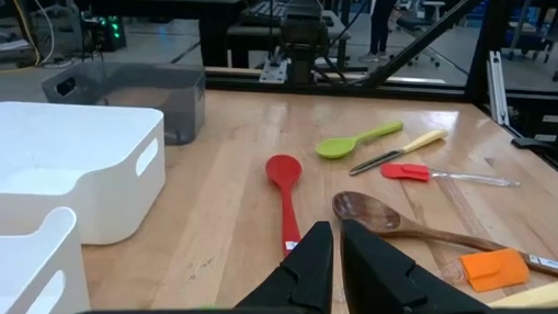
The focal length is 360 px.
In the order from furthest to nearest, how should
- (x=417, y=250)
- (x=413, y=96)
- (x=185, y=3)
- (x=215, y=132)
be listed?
1. (x=185, y=3)
2. (x=413, y=96)
3. (x=215, y=132)
4. (x=417, y=250)

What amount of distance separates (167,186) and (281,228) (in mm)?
148

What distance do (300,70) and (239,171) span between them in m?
0.346

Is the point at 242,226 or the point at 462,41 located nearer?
the point at 242,226

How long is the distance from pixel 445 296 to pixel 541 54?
5585 millimetres

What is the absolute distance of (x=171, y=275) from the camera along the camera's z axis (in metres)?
0.292

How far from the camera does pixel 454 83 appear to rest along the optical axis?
740 mm

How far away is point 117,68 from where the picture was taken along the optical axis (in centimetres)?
59.9

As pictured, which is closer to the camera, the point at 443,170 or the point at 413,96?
the point at 443,170

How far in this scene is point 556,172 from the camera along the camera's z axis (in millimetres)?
457

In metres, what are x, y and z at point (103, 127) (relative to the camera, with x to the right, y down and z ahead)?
(-0.192, -0.032, 0.402)

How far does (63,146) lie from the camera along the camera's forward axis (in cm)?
41.8

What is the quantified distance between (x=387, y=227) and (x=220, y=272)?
15.9cm

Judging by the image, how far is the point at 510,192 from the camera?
412 mm

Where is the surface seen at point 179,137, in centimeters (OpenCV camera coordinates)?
(-13.7, -2.6, 50.1)

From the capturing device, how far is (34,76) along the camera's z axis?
3.400m

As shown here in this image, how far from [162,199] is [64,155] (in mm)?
138

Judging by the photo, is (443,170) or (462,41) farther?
(462,41)

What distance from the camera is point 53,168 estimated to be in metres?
0.433

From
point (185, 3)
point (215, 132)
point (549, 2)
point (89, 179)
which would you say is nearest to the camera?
point (89, 179)

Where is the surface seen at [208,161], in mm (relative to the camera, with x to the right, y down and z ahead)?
(-89, 7, 463)

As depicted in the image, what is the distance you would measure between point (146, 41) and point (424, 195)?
13.967ft

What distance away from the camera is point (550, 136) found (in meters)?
0.720
